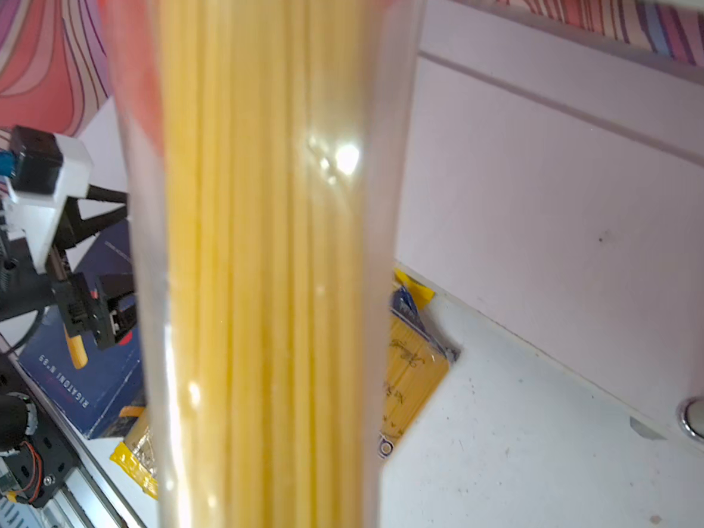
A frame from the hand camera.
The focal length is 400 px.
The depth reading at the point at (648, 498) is 39.3 centimeters.
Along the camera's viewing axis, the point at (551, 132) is 43.5 centimeters out.
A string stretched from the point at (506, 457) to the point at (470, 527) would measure 6.7 centimeters.
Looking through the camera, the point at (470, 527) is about 38.4 centimeters away.
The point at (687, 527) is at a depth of 38.7 centimeters.
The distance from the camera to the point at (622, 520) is 38.8 centimeters.
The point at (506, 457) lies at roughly 40.3 centimeters from the camera.
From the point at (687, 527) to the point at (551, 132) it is 32.6 centimeters.
